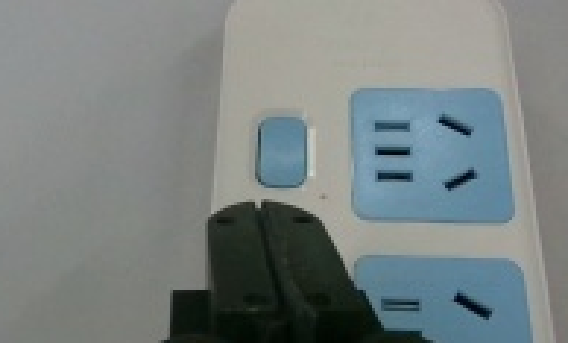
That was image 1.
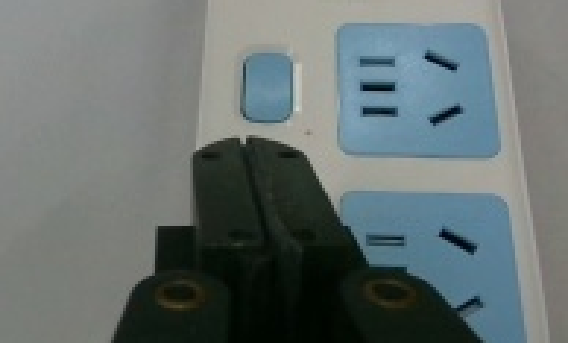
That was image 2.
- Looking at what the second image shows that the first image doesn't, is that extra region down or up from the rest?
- Down.
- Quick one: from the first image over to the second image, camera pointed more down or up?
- Down.
